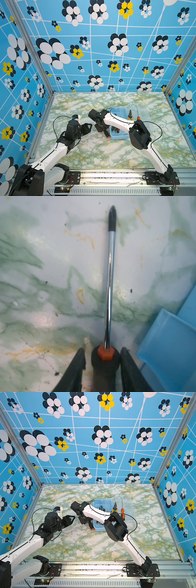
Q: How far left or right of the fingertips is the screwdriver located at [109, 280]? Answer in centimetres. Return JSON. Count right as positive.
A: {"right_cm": 0.8}
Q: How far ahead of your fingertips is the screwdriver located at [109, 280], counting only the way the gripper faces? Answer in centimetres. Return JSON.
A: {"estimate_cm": 1.8}
